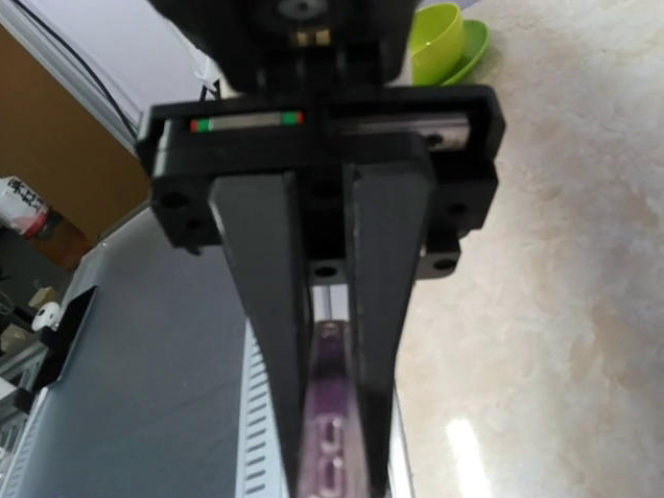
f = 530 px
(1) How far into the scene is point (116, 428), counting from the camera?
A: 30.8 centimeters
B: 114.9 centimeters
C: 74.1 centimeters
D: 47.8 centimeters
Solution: D: 47.8 centimeters
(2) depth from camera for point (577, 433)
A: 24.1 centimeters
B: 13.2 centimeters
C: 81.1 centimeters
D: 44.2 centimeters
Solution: A: 24.1 centimeters
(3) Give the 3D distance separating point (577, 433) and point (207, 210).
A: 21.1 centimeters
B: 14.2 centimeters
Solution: A: 21.1 centimeters
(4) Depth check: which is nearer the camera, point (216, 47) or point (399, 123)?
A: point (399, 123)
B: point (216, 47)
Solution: B: point (216, 47)
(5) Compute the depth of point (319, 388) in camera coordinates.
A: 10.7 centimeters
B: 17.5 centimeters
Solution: A: 10.7 centimeters
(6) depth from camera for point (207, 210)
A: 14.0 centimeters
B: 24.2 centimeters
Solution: A: 14.0 centimeters
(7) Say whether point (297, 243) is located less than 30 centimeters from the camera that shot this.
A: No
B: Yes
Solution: B: Yes
